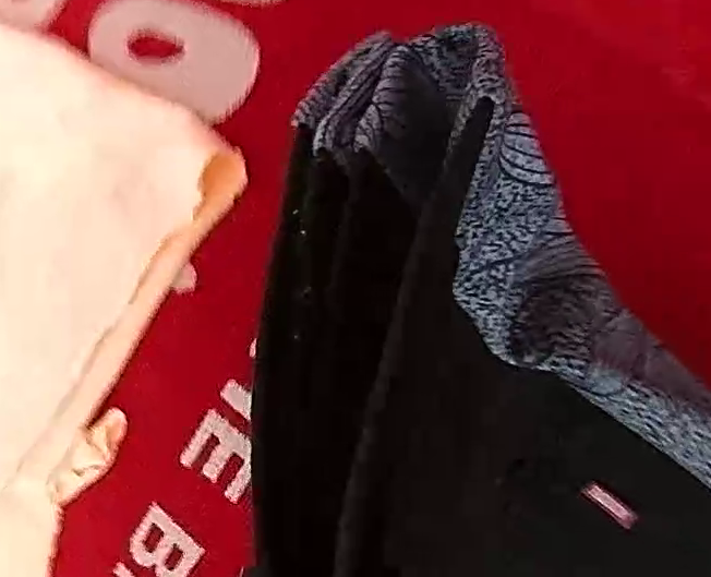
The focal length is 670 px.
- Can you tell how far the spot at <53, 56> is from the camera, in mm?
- Its depth is about 370 mm.
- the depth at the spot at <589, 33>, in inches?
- Maybe 9.1 in.
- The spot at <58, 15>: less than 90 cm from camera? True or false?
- true
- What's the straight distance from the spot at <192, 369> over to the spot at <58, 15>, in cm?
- Close to 26.7 cm.
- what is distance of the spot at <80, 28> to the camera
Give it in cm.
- 37.1 cm.
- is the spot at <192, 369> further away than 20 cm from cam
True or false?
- true
